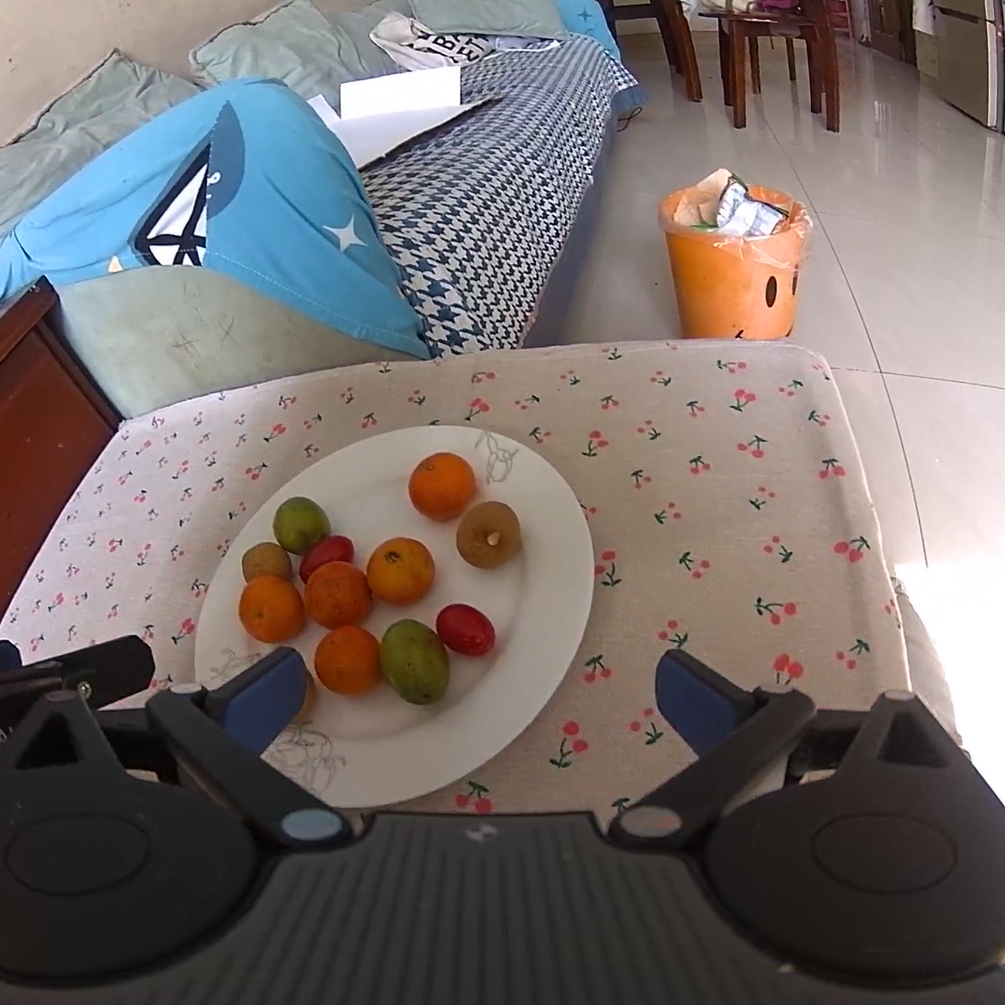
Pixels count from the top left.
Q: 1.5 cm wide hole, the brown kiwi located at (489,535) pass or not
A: No
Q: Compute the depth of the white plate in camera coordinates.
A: ~21.9 cm
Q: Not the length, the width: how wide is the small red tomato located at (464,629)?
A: ~2.6 cm
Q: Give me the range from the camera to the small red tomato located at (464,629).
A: ~22.9 cm
